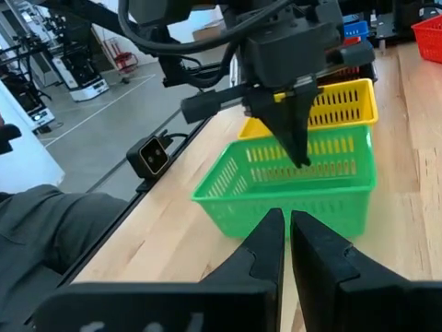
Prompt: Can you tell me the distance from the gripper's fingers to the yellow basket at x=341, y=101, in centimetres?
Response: 29.9 cm.

